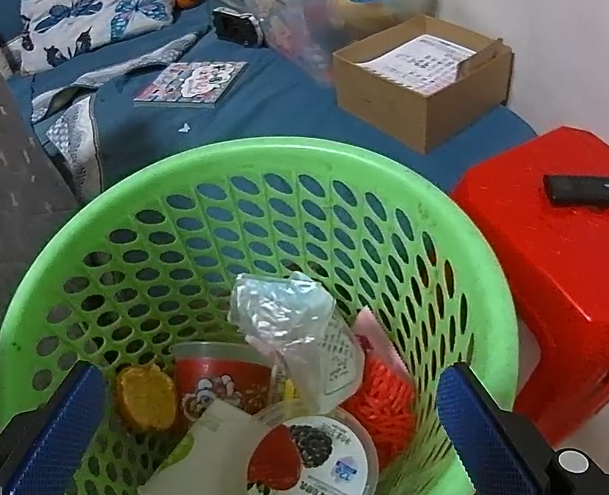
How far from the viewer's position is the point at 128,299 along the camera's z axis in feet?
1.000

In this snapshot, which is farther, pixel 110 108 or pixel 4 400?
pixel 110 108

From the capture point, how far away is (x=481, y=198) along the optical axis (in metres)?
0.476

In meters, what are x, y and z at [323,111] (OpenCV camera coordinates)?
(0.036, -0.242, 0.773)

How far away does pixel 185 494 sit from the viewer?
22.8 centimetres

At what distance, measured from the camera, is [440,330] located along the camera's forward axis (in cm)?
25.4

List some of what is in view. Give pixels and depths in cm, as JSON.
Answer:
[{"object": "crumpled plastic bag", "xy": [289, 314], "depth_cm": 24.4}, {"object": "red stool", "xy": [581, 260], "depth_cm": 40.5}, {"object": "round fruit-label lid", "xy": [311, 472], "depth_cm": 23.8}, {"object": "paper cup", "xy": [206, 477], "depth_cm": 23.4}, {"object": "remote", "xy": [598, 191], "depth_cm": 44.2}, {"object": "red cup", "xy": [219, 378], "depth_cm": 31.1}]

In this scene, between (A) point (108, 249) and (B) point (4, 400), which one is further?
(A) point (108, 249)

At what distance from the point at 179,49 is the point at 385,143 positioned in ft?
2.107

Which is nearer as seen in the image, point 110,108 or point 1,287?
point 1,287

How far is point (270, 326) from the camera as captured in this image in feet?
0.807

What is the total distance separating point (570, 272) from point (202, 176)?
0.363 meters

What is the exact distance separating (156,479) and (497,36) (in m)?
0.824

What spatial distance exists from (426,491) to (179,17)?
1.455 m

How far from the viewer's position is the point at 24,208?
0.400 m

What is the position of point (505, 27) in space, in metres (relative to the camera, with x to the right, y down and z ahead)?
(0.362, -0.383, 0.667)

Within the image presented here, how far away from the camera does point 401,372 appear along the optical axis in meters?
0.296

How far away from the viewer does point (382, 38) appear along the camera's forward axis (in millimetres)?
762
